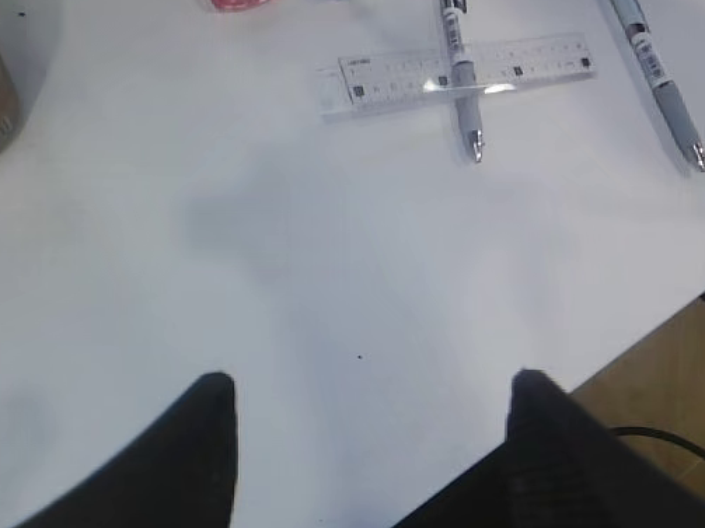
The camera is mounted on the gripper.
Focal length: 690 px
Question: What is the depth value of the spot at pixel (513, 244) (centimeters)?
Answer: Approximately 35.8 cm.

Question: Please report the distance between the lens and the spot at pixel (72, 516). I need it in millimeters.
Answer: Approximately 77 mm.

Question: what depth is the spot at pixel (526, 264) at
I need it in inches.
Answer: Approximately 14.0 in.

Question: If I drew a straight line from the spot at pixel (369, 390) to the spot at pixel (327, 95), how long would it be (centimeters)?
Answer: Approximately 15.0 cm.

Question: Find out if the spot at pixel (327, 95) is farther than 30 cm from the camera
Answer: Yes.

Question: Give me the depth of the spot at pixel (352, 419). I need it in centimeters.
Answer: Approximately 31.7 cm.

